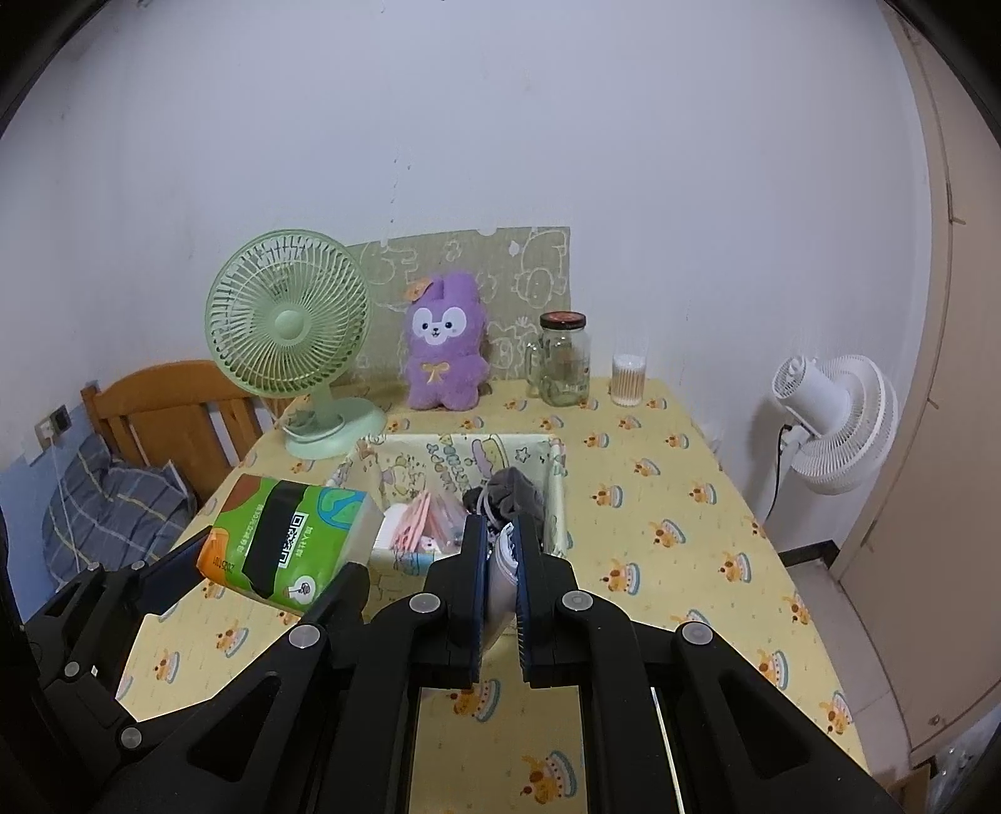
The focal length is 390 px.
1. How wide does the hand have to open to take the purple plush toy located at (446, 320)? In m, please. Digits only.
0.118
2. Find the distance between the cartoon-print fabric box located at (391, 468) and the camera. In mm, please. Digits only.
380
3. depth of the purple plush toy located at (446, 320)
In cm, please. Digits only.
58.8
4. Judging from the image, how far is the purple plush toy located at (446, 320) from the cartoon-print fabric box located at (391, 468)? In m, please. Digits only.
0.296
